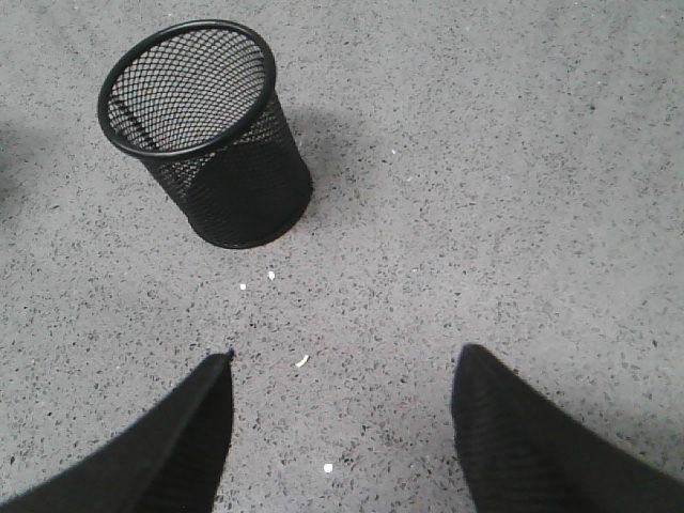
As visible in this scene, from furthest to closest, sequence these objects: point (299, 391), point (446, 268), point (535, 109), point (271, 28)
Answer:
point (271, 28) → point (535, 109) → point (446, 268) → point (299, 391)

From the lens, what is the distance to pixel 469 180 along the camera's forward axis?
0.318 meters

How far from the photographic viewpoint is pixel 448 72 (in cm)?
36.3

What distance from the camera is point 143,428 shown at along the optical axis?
3.24 inches

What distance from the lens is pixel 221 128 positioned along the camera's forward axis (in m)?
0.343

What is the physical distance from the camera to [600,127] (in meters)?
0.321

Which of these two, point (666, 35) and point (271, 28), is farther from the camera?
point (271, 28)

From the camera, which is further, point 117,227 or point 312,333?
point 117,227

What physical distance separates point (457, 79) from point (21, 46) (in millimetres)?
373

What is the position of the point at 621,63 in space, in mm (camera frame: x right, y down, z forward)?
(178, -118, 342)

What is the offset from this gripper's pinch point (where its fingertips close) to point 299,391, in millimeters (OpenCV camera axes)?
(-25, 44, 155)

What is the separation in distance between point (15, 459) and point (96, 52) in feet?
1.029

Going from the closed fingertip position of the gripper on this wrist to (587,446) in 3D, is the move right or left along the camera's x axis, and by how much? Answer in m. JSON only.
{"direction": "right", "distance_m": 0.033}

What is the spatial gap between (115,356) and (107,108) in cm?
13.6

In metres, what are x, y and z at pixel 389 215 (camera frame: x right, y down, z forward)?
(0.026, -0.018, 0.315)

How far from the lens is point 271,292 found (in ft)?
0.991

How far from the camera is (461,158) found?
32.6 centimetres

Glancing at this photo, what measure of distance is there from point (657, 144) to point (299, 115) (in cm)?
22.4

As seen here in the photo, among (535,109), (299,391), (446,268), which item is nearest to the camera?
(299,391)

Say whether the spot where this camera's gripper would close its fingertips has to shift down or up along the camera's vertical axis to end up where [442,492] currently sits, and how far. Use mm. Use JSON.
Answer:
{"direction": "down", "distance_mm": 81}

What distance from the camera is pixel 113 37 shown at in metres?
0.440

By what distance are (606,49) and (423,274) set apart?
202 mm

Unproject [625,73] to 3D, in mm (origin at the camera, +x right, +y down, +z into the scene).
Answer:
(179, -110, 337)

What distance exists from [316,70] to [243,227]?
0.148 meters

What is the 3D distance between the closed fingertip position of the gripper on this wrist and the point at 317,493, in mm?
156

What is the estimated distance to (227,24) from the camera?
0.272 meters

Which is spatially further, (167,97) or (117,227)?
(117,227)
